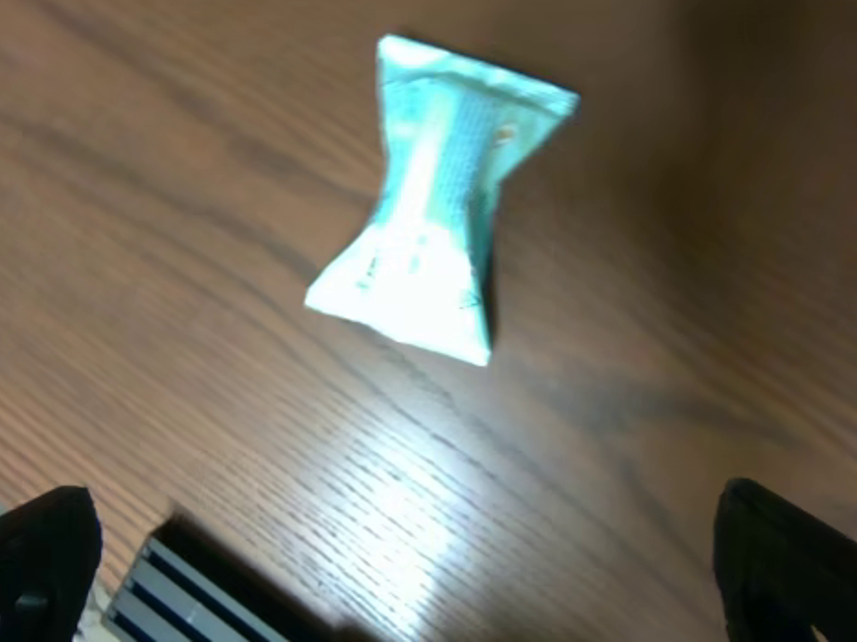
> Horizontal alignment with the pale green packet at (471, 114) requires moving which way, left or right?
right
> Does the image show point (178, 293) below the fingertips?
no
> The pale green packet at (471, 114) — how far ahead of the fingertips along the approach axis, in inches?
7.4 in
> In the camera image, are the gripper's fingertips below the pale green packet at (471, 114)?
yes
